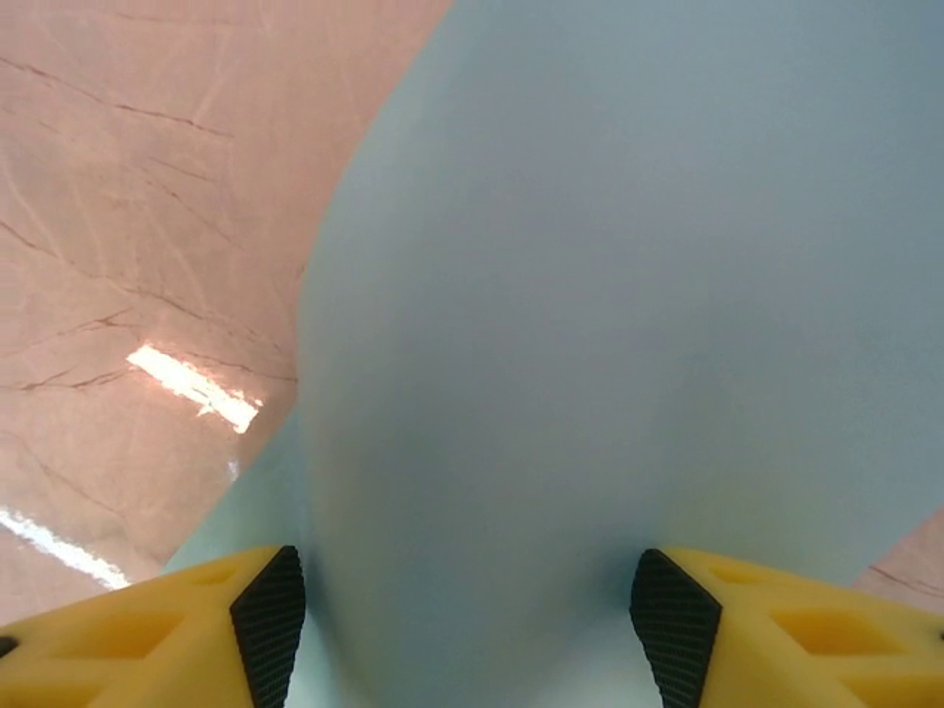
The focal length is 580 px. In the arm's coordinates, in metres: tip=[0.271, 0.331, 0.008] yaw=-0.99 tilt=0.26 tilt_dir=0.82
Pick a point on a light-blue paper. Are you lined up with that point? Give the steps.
Light-blue paper: at (621, 310)
Spot straight below the gripper: (474, 574)
Offset right in the image: about 0.021 m
Offset up in the image: about 0.043 m
Image right, in the arm's axes = (cos(yaw), sin(yaw)) = (cos(-0.99), sin(-0.99)) = (0.549, -0.836)
Image up, in the arm's axes = (-sin(yaw), cos(yaw)) = (0.836, 0.549)
Move = offset right * image right + offset up * image up = 0.021 * (0.549, -0.836) + 0.043 * (0.836, 0.549) = (0.047, 0.006) m
Goal = tip + move = (0.271, 0.331) + (0.047, 0.006) = (0.318, 0.337) m
Length of the move = sqrt(0.047^2 + 0.006^2) = 0.047 m
Lined up (within 0.02 m)? 0.047 >= 0.02, so no
